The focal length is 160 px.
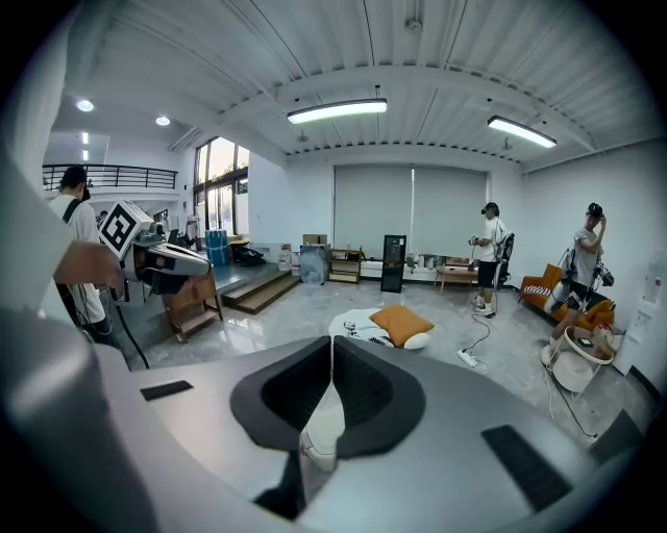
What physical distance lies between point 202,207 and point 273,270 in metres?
4.73

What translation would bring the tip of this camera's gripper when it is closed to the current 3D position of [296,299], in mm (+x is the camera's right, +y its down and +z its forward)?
(-644, 571, 2457)

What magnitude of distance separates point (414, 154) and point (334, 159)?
5.712 ft

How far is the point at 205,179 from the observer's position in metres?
4.66

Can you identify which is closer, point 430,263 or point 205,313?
point 205,313

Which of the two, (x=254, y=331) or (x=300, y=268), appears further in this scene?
(x=300, y=268)

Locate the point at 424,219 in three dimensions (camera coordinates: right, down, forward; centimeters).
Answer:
(192.9, -93.0, 309.9)

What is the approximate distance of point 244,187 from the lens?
4.36 meters

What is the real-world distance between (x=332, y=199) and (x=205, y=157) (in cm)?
583.2

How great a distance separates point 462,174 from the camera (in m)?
2.66

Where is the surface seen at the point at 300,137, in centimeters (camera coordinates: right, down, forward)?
(-53.4, -191.0, 203.6)

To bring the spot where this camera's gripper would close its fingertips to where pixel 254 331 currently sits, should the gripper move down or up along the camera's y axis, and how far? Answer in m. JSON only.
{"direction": "down", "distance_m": 0.769}

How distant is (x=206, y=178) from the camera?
15.286ft

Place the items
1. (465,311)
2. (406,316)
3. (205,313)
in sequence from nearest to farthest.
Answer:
(406,316) < (205,313) < (465,311)

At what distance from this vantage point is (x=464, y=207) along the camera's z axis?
278.9 cm

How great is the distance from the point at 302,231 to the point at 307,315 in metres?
2.25

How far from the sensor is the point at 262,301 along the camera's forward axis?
223.0 cm

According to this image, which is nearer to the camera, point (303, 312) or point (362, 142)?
point (303, 312)

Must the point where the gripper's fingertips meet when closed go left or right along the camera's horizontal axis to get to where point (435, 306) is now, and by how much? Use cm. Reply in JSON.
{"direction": "right", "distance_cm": 159.4}

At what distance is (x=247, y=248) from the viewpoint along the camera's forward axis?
144.61 inches

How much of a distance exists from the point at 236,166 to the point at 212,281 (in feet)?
15.35

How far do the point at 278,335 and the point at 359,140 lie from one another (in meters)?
3.62

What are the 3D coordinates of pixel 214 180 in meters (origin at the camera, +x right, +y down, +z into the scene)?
(-4.441, -2.989, 4.579)

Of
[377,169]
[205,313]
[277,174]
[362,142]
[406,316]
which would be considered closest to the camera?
[406,316]

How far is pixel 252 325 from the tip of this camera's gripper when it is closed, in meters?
2.10

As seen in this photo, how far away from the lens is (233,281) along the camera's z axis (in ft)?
7.97

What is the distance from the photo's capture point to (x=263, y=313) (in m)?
2.06
